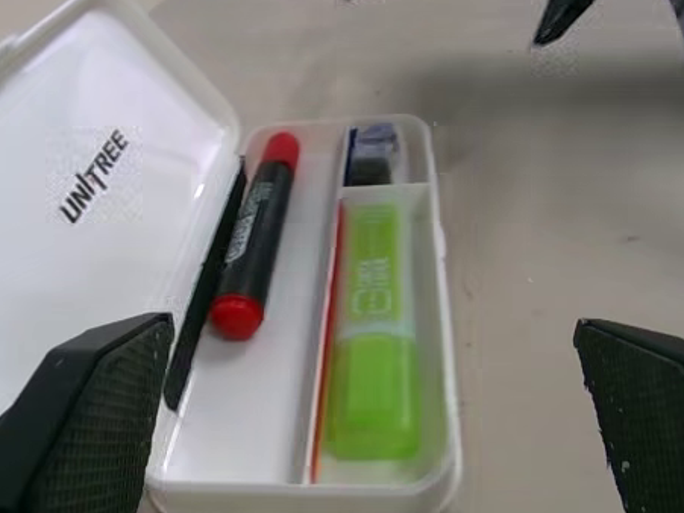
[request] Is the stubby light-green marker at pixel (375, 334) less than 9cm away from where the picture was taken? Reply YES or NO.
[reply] NO
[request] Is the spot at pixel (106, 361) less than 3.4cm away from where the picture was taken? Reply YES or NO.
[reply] NO
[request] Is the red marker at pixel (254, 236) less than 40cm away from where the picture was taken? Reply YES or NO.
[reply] YES
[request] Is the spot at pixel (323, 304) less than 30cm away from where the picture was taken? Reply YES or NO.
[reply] YES
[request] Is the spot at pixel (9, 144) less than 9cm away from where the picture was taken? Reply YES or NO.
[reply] NO
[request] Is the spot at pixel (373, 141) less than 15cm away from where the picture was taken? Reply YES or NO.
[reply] NO
